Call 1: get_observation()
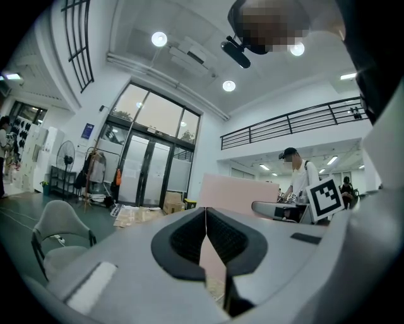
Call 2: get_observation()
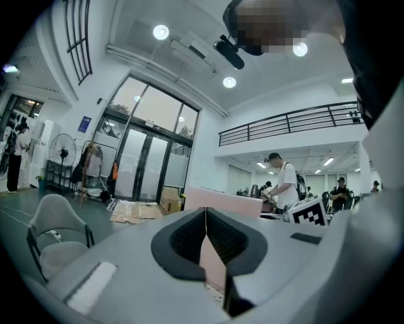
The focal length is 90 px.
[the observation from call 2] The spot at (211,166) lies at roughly 4.20 meters from the camera.
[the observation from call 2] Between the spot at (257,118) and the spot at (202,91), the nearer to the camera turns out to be the spot at (257,118).
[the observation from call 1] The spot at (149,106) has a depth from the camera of 3.02 meters.
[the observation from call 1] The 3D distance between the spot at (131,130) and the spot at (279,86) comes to 5.67 meters.
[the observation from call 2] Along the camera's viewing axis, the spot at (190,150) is 3.89 meters out.
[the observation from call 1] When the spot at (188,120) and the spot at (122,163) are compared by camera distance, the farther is the spot at (188,120).
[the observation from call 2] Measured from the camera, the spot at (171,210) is 2.42 meters away.
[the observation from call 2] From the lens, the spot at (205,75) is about 3.35 meters away.
